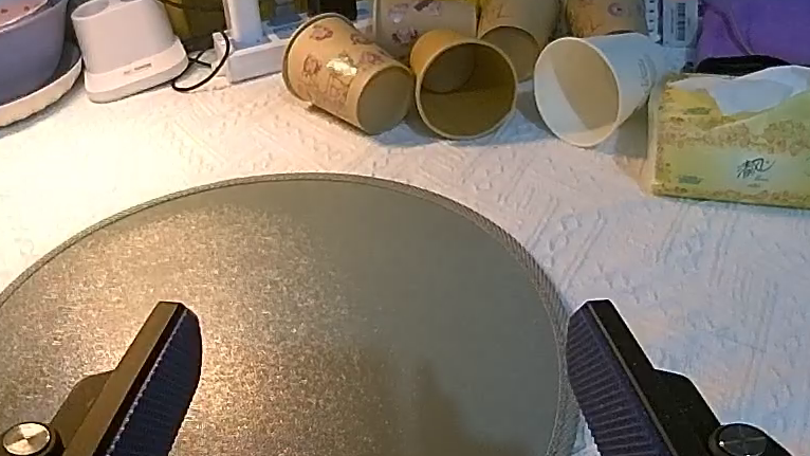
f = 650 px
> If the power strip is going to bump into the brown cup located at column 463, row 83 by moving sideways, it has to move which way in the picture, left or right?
right
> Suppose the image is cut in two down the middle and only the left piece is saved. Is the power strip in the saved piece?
yes
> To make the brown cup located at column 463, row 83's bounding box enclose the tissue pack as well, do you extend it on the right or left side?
right
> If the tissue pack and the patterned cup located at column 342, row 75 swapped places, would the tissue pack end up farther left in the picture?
yes
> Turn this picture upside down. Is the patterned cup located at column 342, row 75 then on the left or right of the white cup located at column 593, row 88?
right
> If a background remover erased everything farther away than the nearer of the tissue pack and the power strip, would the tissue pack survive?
yes
